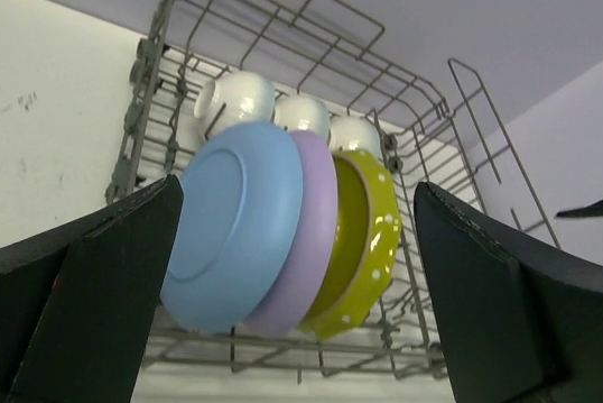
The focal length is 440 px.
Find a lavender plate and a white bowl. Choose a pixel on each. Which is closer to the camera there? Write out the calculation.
Lavender plate: pixel (286, 303), depth ≈ 33.4 cm
White bowl: pixel (246, 94), depth ≈ 51.4 cm
Depths: 33.4 < 51.4
Closer: lavender plate
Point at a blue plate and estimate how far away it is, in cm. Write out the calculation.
Position in the image: (241, 184)
Opposite edges: (217, 331), (253, 123)
Apparent span = √((253 − 217)² + (331 − 123)²) = 211 px
Actual span ≈ 17.5 cm
Depth = focal length × actual span ÷ apparent span = 440 × 17.5 ÷ 211 = 36.5 cm
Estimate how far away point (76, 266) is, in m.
0.09
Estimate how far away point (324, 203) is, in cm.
34.4
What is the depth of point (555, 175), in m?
0.88
